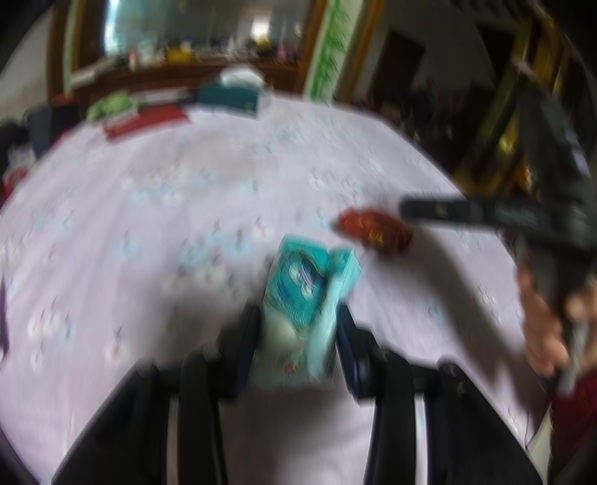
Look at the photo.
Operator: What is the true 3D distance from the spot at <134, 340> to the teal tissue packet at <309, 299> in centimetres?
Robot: 11.9cm
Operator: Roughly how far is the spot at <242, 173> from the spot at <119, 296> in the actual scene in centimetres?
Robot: 19.0cm
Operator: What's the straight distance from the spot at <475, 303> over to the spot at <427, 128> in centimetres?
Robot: 337.7cm
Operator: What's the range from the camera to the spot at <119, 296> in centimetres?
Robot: 13.0cm
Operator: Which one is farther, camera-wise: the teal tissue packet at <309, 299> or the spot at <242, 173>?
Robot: The spot at <242, 173>
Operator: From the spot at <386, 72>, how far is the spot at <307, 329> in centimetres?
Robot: 512.3cm
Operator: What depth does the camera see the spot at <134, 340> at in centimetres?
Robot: 11.4cm
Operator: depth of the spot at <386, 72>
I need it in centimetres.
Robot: 334.7cm
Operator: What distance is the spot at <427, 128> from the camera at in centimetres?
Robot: 256.0cm
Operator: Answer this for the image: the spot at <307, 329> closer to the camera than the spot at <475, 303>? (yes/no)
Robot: Yes
